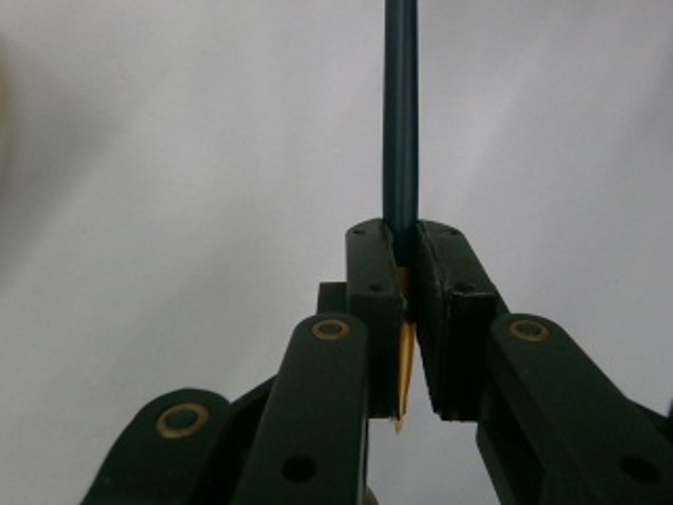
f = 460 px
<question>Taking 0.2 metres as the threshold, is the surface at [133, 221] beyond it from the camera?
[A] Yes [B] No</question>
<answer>B</answer>
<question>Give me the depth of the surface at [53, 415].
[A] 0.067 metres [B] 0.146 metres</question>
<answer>B</answer>
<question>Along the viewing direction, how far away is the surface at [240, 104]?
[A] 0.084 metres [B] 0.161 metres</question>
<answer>B</answer>
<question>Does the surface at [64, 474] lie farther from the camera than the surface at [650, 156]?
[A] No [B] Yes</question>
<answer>A</answer>
